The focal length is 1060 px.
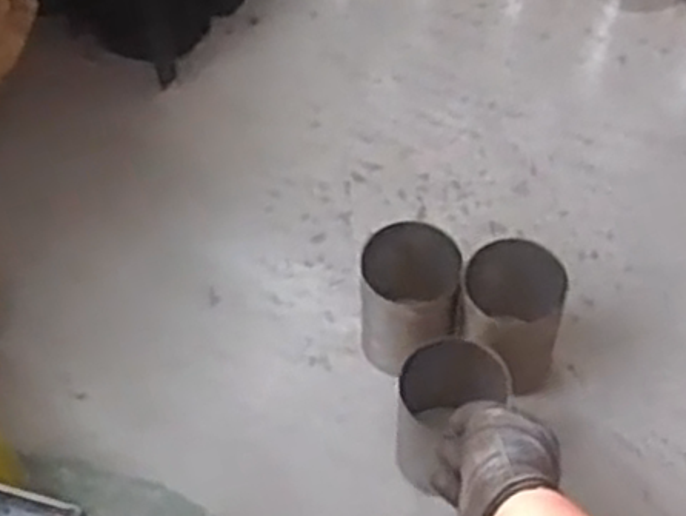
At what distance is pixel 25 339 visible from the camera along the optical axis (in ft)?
3.352

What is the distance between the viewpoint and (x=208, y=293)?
1.059 meters

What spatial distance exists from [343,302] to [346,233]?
8.9 centimetres

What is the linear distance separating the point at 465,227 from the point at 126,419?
0.397m

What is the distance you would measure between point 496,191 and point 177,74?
38.7cm

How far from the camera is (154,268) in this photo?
3.506 feet

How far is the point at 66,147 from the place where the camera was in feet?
3.741

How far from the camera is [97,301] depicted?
1.043 meters

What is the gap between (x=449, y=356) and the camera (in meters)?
0.865

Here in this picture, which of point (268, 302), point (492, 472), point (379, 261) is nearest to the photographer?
point (492, 472)

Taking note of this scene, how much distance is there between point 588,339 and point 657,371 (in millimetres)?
71

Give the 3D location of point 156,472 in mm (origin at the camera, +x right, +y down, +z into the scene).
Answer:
(-170, 195, 955)

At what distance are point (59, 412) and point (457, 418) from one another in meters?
0.427

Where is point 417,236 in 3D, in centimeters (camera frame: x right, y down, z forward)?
(6.6, -1.8, 94.0)

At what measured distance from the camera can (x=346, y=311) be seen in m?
1.044

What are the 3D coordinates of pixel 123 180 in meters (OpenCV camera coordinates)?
(-0.230, -0.080, 1.125)

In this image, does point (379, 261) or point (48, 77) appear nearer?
point (379, 261)

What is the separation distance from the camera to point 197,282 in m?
1.064

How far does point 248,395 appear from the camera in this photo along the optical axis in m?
0.996

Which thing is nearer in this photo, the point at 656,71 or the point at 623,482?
the point at 623,482

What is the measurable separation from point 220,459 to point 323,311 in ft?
0.601

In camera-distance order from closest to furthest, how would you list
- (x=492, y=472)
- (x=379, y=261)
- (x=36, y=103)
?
1. (x=492, y=472)
2. (x=379, y=261)
3. (x=36, y=103)

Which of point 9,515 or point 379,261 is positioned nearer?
point 9,515
